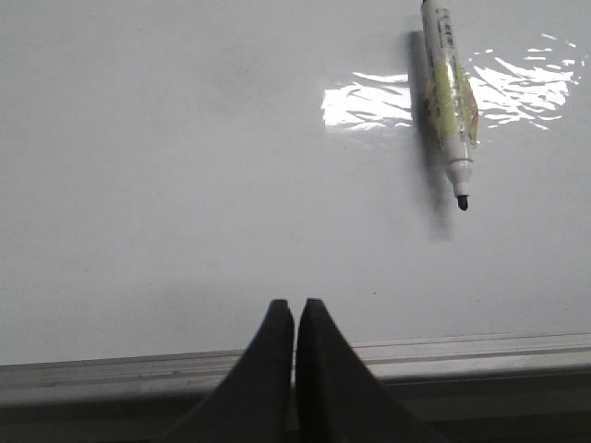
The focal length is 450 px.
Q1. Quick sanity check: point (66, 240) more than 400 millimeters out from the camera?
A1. no

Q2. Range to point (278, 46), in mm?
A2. 282 millimeters.

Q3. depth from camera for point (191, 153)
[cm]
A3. About 26.1 centimeters from the camera.

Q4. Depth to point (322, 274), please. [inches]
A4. 9.4 inches.

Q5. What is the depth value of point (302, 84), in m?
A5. 0.274 meters or so.

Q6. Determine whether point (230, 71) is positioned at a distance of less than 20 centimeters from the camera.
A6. no

